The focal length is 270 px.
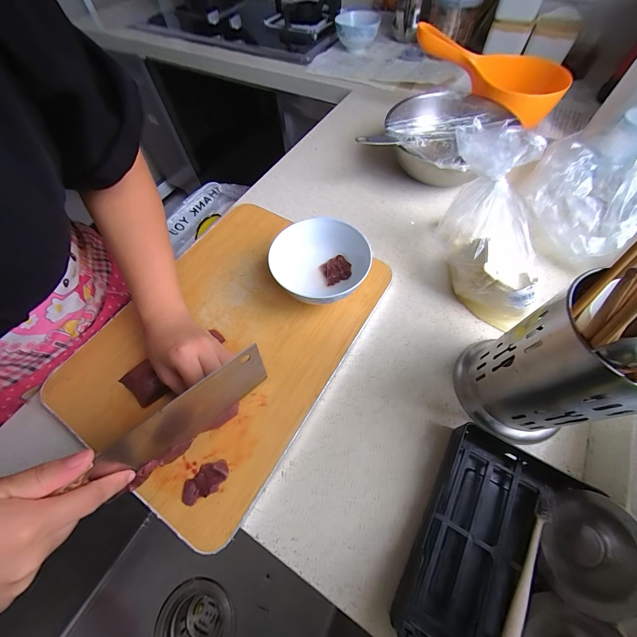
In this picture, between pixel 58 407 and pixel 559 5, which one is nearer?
pixel 58 407

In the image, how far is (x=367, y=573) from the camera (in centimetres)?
25.5

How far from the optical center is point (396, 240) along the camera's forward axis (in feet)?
1.47

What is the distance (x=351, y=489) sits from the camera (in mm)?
287

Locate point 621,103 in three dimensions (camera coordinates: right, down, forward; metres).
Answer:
(0.536, -0.380, 0.485)

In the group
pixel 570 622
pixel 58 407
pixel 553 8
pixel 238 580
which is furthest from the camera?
pixel 553 8

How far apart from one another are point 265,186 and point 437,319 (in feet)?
1.31

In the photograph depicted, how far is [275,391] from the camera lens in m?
0.32

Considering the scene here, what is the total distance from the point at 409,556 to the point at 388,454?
0.09 meters

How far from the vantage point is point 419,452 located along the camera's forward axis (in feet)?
0.98

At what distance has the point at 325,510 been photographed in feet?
0.92

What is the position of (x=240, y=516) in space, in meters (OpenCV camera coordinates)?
(-0.077, 0.194, 0.269)

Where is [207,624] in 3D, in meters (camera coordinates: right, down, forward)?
(-0.174, 0.482, 0.433)

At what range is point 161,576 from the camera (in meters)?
0.50

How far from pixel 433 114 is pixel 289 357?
49.0 cm

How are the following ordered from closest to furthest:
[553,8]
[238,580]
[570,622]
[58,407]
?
[570,622] → [58,407] → [238,580] → [553,8]

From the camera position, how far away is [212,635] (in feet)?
1.40

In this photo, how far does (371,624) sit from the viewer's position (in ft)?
0.79

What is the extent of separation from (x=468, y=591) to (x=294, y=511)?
16.9 cm

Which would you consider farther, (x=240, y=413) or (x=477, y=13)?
(x=477, y=13)

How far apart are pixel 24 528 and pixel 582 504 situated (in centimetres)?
41.5

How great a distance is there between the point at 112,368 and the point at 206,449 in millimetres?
167

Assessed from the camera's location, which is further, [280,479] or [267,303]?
[267,303]
